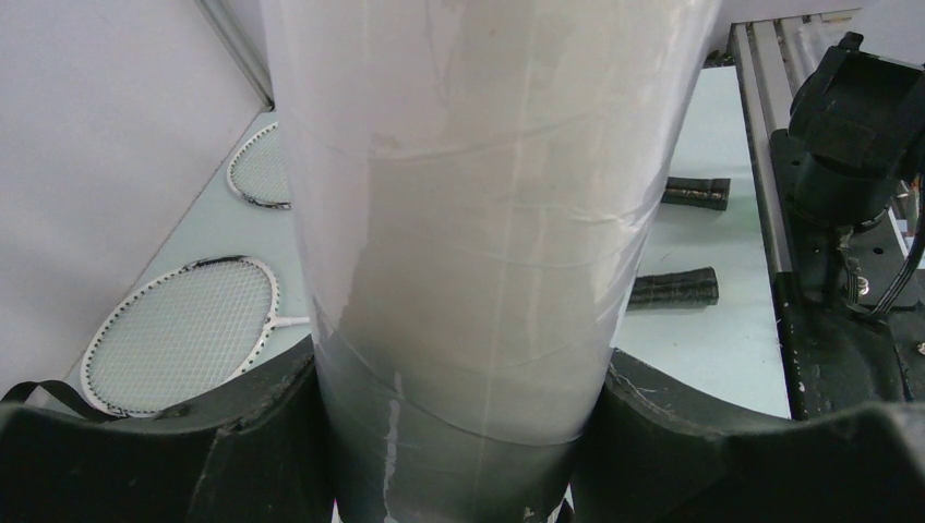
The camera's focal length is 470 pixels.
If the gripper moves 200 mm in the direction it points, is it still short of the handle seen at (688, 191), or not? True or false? true
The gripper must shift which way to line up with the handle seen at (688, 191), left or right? right
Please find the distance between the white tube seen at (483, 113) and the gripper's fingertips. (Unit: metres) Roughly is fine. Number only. 0.10
